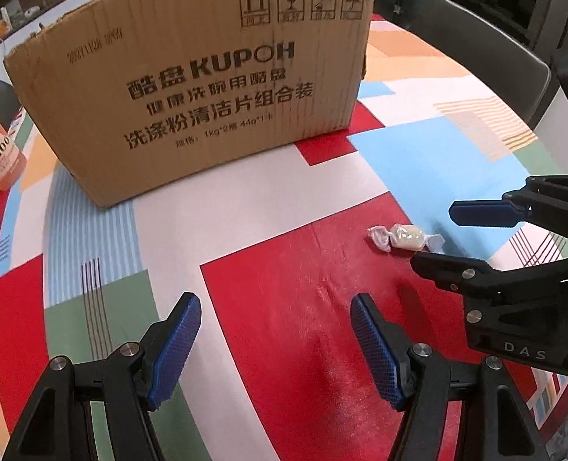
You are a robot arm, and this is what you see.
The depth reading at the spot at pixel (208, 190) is 19.6 centimetres.
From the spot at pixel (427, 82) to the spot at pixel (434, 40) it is 33.0 centimetres.
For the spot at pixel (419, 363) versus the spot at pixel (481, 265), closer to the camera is the spot at pixel (419, 363).
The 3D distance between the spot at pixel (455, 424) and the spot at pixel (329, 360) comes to 10.5 centimetres.
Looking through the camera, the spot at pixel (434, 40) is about 44.1 centimetres away.
